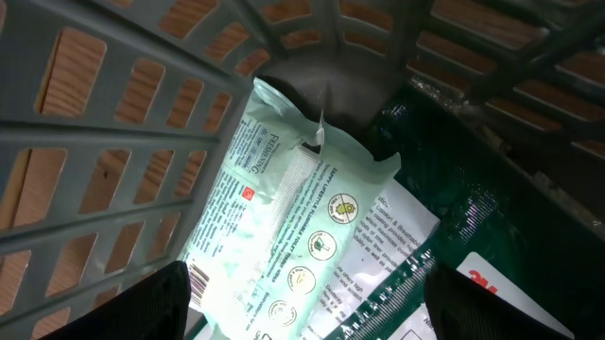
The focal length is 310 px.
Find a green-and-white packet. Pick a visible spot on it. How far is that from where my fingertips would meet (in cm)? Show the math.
Where the fingertips would meet: pixel (301, 278), depth ≈ 9.5 cm
Green-and-white packet: pixel (263, 315), depth ≈ 14.7 cm
Forward = object depth − fingertip depth = 14.7 − 9.5 = 5.2 cm
Right of the fingertips ≈ -1.9 cm
Down from the fingertips ≈ 3.6 cm
Straight-line distance = √(forward² + right² + down²) = √(5.2² + (-1.9)² + 3.6²) = 6.6 cm
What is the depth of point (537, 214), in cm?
13.6
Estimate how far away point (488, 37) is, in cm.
8.5
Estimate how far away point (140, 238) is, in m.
0.14
